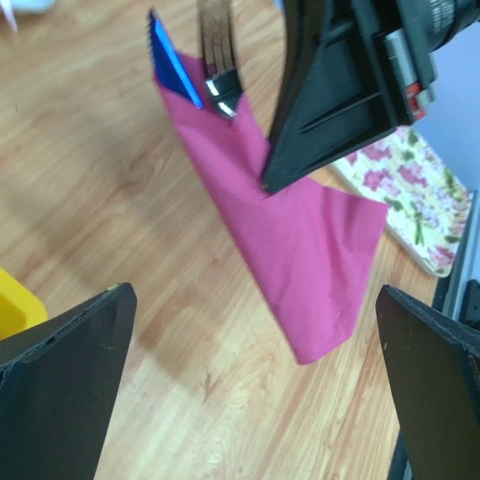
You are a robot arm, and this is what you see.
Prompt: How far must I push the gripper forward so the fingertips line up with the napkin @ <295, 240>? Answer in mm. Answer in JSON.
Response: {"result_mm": 87}

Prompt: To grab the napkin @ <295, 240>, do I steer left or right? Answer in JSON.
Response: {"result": "right"}

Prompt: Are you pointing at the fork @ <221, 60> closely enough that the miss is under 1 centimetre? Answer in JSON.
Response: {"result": false}

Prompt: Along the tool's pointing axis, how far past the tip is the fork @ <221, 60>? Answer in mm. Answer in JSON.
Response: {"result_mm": 141}

